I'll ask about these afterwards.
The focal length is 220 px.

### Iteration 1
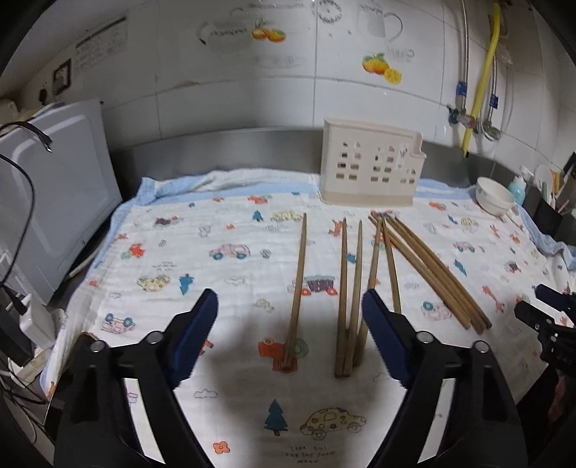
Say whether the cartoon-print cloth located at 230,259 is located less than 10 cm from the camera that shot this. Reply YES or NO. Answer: NO.
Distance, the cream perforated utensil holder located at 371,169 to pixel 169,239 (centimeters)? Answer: Roughly 33.9 cm.

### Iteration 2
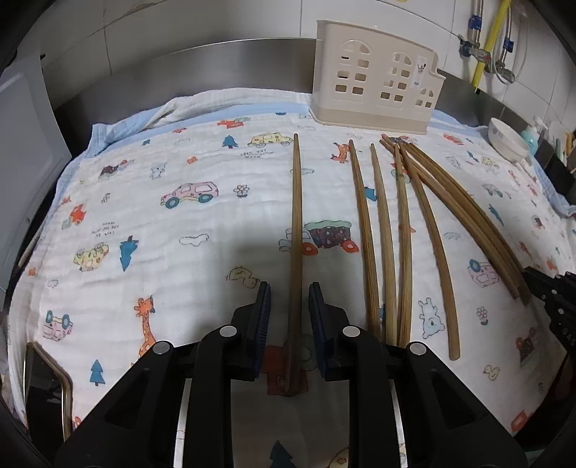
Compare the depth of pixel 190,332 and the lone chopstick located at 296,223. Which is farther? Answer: That's the lone chopstick located at 296,223.
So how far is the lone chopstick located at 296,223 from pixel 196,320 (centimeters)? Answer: Roughly 9.3 cm in a straight line.
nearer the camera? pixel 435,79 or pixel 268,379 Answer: Looks like pixel 268,379.
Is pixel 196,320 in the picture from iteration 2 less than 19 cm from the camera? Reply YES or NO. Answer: YES.
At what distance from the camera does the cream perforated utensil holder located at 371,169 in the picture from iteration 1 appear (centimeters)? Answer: Depth: 34.1 cm.
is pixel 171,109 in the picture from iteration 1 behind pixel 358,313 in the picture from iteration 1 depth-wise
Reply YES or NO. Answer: YES.
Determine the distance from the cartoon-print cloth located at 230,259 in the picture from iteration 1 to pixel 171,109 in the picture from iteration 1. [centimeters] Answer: The distance is about 34.7 cm.
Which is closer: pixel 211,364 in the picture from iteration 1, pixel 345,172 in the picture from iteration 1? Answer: Pixel 211,364 in the picture from iteration 1 is in front.
